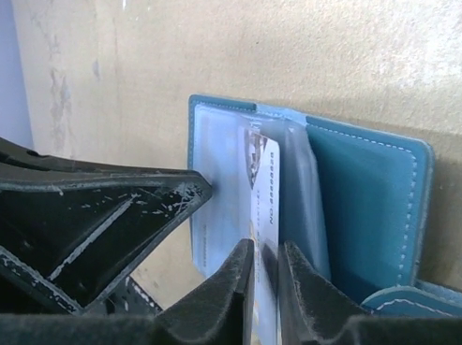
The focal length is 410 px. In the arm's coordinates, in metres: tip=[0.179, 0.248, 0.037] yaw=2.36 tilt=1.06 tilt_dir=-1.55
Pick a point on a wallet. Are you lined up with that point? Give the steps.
Wallet: pixel (374, 163)
Going straight down, the gripper lands at: (265, 246)
Error right in the picture: about 0.035 m
Error up in the picture: about 0.033 m
Picture right, in the arm's axes = (cos(yaw), sin(yaw)) = (cos(2.36), sin(2.36)) = (-0.710, 0.704)
Picture up, in the arm's axes = (-sin(yaw), cos(yaw)) = (-0.704, -0.710)
Move = error right * picture right + error up * picture up = 0.035 * (-0.710, 0.704) + 0.033 * (-0.704, -0.710) = (-0.048, 0.001) m
Target = tip + move = (0.179, 0.248) + (-0.048, 0.001) = (0.131, 0.249) m
Distance to move = sqrt((-0.048)^2 + 0.001^2) = 0.048 m
Lined up (within 0.02 m)? 0.048 >= 0.02, so no
